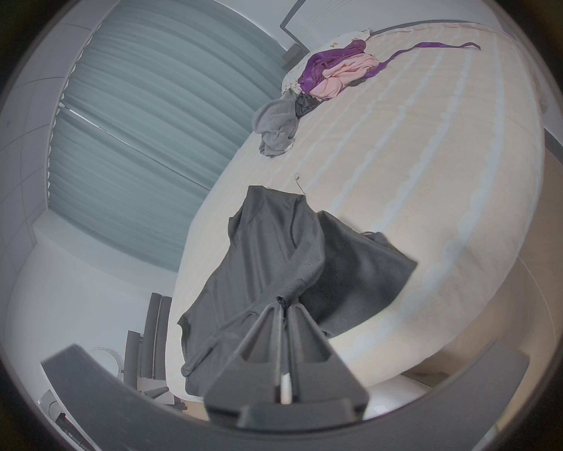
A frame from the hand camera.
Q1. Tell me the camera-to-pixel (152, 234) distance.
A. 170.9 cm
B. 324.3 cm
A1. A

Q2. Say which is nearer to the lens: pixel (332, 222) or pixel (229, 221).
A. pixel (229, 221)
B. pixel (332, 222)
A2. B

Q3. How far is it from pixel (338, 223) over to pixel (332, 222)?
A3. 0.7 cm

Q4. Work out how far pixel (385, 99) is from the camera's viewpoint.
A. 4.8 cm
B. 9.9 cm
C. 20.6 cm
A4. C

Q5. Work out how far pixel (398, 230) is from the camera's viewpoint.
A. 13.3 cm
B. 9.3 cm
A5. A

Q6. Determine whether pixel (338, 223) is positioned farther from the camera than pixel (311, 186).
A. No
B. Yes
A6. A

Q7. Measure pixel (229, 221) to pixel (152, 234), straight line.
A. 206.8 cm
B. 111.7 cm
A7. A

